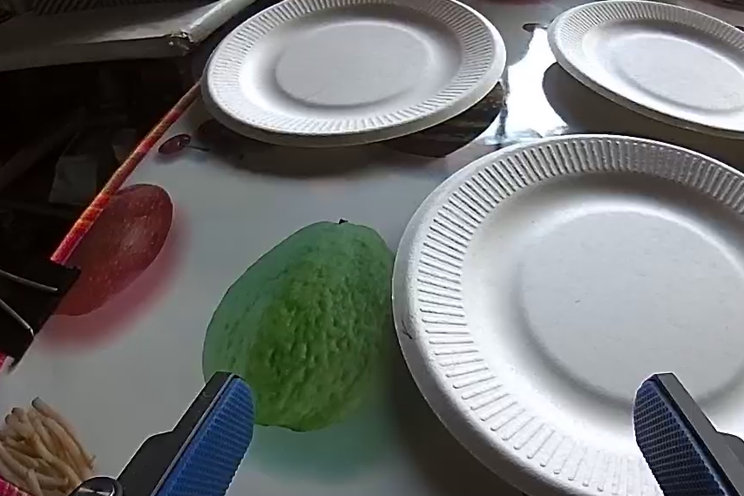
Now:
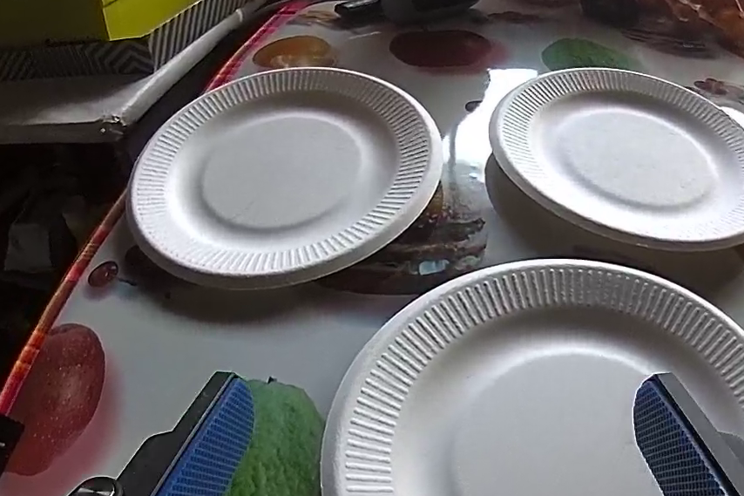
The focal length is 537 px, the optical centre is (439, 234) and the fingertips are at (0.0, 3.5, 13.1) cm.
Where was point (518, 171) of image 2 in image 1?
[576, 67]
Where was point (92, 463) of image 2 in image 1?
[151, 297]
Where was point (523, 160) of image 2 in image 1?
[579, 61]
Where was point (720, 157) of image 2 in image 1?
out of view
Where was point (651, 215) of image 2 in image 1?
[697, 114]
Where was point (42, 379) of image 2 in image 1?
[104, 231]
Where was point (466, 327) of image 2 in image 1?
[531, 180]
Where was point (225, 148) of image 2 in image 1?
[297, 46]
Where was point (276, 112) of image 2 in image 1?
[346, 20]
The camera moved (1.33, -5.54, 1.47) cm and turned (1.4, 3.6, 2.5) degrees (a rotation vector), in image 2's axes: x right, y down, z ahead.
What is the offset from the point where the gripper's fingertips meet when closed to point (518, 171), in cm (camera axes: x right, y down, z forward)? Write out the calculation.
Same point in image 1: (576, 67)
Lens distortion: too large to triangulate
Depth by eye ≈ 26.5 cm
Right of the camera = (x - centre x) · depth / focal length = (518 - 439) · 26.5 / 537 = 3.9 cm
Down from the camera = (y - centre y) · depth / focal length = (171 - 234) · 26.5 / 537 = -3.1 cm
Offset = (right, down, depth) - fingertips = (3.9, -3.1, 26.5) - (0.0, 3.5, 13.1) = (3.9, -6.6, 13.4) cm
Would closing now pinch that exact spot? no
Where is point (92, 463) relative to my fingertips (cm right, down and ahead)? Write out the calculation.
Same point in image 1: (151, 297)
Lens distortion: too large to triangulate
Depth by eye ≈ 16.4 cm
Right of the camera ≈ -13.6 cm
Down from the camera ≈ 9.0 cm
Offset = (right, down, depth) - fingertips = (-13.6, 9.0, 16.4) - (0.0, 3.5, 13.1) = (-13.6, 5.5, 3.3) cm
Would closing now pinch that exact spot? no
